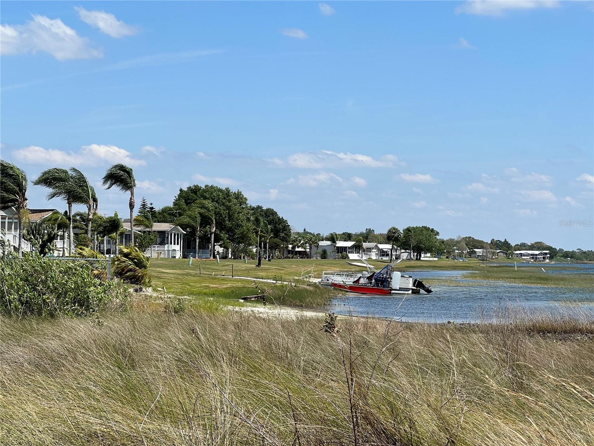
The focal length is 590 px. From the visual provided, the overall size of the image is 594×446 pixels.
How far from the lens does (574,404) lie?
5250 millimetres

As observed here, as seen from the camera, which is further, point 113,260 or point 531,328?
point 113,260

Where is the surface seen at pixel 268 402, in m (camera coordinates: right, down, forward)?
(-0.25, 1.59, 5.27)

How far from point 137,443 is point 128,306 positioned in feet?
34.0

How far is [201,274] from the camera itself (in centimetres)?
4441

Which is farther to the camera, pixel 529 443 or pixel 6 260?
pixel 6 260

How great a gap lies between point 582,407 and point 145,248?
6883 cm

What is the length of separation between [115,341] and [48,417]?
3002mm

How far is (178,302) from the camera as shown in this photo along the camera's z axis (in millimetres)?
14664

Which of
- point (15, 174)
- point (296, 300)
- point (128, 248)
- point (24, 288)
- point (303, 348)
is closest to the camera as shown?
point (303, 348)

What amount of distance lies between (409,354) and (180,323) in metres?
4.65

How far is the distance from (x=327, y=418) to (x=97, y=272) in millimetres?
13461

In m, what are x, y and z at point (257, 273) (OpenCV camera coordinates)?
(-3.45, 4.42, 51.84)

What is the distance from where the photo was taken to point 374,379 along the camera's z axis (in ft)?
18.6

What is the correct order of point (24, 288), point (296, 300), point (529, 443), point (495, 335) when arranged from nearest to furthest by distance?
point (529, 443)
point (495, 335)
point (24, 288)
point (296, 300)

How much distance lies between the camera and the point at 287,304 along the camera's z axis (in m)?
30.3

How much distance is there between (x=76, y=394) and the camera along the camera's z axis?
5.92m

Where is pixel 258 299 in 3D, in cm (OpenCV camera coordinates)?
(-184, 371, 2880)

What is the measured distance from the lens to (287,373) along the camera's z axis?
613 centimetres

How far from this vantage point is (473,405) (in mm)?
5043

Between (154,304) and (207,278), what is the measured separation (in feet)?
78.5

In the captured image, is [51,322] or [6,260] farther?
[6,260]

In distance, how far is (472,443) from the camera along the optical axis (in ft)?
13.7
